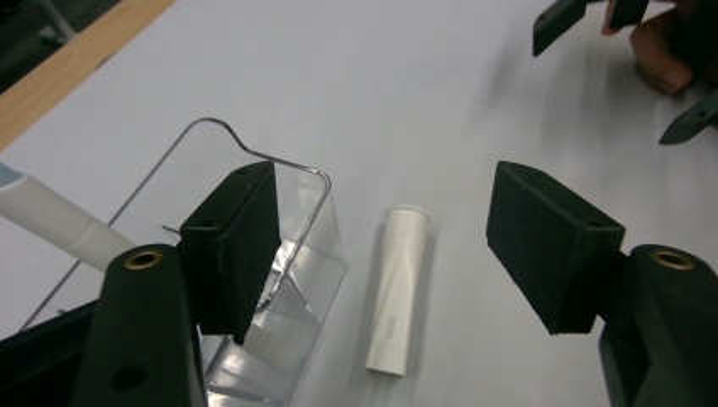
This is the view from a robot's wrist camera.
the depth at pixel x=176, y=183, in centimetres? 14.9 centimetres.
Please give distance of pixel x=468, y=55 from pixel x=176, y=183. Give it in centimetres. 26.1 centimetres.
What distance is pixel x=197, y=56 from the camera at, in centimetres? 34.2 centimetres.
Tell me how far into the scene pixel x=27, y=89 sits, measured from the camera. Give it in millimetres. 360 millimetres.
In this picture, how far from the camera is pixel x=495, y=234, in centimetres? 10.4 centimetres.
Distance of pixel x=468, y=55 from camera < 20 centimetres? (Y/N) N.
